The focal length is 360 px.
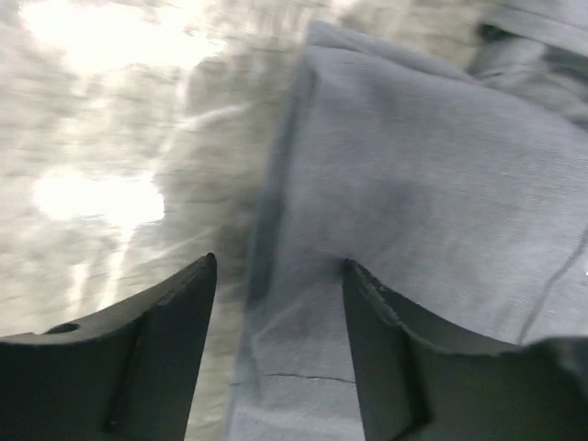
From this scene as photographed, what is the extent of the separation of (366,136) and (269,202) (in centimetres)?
4.6

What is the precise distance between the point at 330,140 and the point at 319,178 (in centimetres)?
1.5

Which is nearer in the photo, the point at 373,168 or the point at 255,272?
the point at 373,168

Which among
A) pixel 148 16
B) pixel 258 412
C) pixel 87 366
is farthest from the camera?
pixel 258 412

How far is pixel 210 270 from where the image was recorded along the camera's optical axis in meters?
0.140

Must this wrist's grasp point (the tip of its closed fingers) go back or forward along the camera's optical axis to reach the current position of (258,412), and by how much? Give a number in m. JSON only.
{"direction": "forward", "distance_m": 0.033}

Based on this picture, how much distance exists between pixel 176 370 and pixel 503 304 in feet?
0.487

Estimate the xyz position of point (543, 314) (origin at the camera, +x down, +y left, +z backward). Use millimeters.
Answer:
(46, -127, -180)

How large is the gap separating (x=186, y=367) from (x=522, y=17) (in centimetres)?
17.7

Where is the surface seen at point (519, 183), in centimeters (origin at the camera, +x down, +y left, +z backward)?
(-1.6, -9.2, -14.4)

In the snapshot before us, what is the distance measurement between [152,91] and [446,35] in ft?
0.373

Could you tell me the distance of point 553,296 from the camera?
0.174 meters

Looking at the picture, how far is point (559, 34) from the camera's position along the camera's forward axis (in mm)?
143

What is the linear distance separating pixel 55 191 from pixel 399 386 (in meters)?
0.138

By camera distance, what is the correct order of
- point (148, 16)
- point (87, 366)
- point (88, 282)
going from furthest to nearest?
point (88, 282) → point (148, 16) → point (87, 366)

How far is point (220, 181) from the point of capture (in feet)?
0.476

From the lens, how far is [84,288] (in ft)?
0.501

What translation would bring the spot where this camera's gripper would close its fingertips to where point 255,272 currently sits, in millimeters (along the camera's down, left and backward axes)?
(4, 10, -9)

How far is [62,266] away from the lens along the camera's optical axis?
14.8 centimetres

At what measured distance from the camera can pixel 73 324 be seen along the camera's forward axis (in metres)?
0.078

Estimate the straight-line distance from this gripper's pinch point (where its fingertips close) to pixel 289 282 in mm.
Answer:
10

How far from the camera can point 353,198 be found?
14.1cm

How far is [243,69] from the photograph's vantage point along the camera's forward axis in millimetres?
131

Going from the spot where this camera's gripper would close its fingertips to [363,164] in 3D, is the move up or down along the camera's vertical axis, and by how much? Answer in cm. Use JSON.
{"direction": "up", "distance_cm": 4.0}

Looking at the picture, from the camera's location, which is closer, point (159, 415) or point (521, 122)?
point (159, 415)

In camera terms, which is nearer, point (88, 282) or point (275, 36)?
point (275, 36)

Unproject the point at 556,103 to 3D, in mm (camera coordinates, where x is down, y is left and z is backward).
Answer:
(-49, -109, -147)
